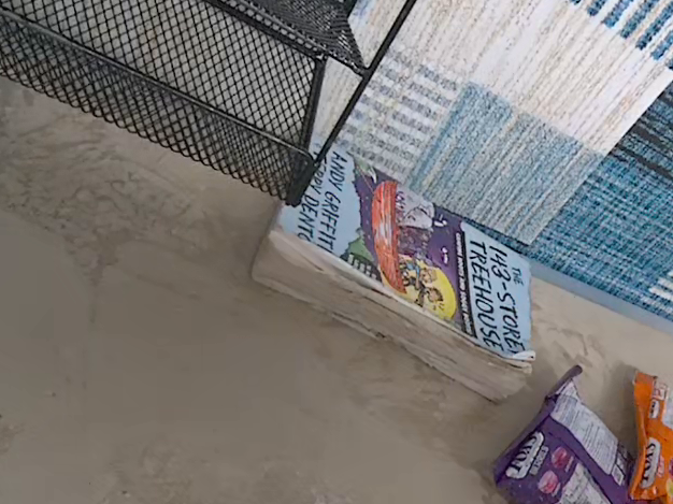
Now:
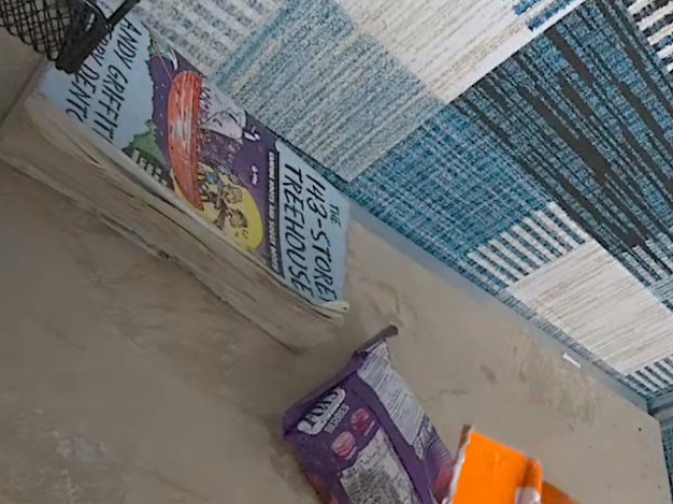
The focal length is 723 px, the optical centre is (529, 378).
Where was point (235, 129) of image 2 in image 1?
[426, 220]
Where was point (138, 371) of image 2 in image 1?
[370, 434]
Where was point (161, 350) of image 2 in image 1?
[387, 415]
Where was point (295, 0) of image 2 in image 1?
[461, 101]
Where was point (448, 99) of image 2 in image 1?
[606, 151]
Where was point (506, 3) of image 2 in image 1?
[644, 52]
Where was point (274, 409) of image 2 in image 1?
[483, 456]
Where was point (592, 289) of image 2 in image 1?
out of view
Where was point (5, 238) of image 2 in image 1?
[266, 342]
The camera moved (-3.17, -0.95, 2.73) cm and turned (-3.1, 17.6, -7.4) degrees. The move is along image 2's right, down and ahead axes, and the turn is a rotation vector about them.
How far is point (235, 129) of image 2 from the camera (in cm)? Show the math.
Match in image 1: (426, 220)
Lens distortion: small, but non-square pixels can throw off triangulation
Depth ≈ 47.2 cm
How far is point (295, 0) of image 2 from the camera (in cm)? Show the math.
Match in image 1: (461, 101)
Lens distortion: small, but non-square pixels can throw off triangulation
Depth ≈ 46.7 cm
